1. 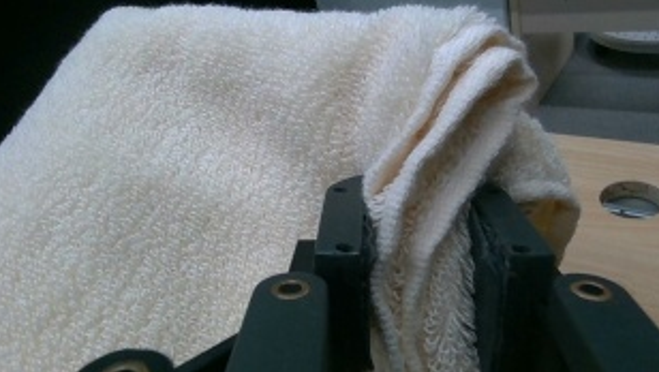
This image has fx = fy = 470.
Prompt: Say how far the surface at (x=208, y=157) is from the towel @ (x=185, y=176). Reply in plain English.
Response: Just about 0.8 centimetres.

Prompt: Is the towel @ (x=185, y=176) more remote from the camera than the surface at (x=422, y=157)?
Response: Yes

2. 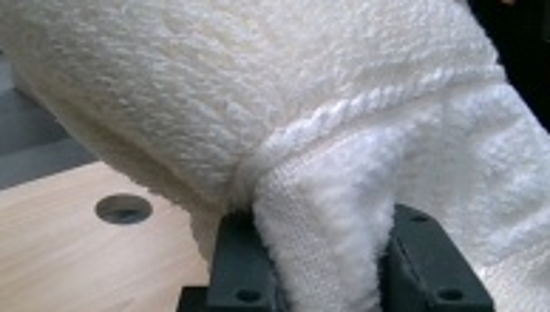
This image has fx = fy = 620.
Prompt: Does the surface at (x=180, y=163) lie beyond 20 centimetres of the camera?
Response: No

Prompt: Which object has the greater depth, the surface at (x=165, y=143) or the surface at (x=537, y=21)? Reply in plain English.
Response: I think the surface at (x=537, y=21).

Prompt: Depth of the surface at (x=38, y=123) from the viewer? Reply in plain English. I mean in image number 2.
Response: Close to 189.0 centimetres.

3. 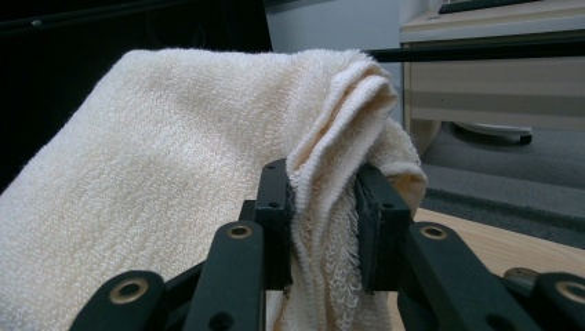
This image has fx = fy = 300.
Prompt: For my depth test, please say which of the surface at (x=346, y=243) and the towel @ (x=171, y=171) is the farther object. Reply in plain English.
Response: The towel @ (x=171, y=171) sits farther back.

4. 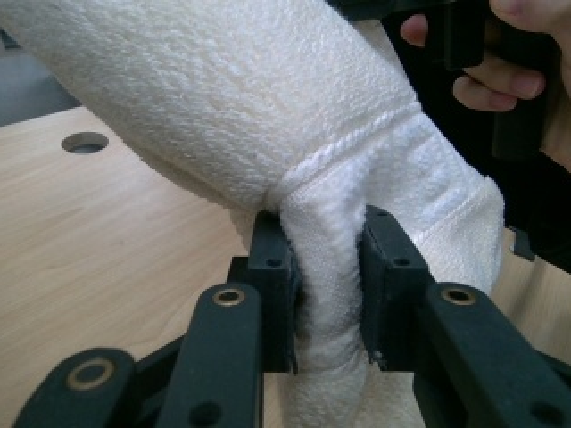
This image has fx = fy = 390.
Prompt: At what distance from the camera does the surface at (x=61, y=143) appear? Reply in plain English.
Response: That's 43.7 centimetres.

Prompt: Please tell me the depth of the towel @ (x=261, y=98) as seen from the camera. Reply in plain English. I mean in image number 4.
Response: The camera is 8.8 centimetres from the towel @ (x=261, y=98).

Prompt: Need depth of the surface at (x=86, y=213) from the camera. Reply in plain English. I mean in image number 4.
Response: The camera is 35.7 centimetres from the surface at (x=86, y=213).

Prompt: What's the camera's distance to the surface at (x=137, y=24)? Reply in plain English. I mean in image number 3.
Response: It's about 117.1 centimetres away.

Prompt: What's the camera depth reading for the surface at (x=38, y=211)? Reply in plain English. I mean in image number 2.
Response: 51.8 centimetres from the camera.

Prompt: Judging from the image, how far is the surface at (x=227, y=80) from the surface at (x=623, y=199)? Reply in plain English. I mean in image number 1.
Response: Just about 36.0 centimetres.

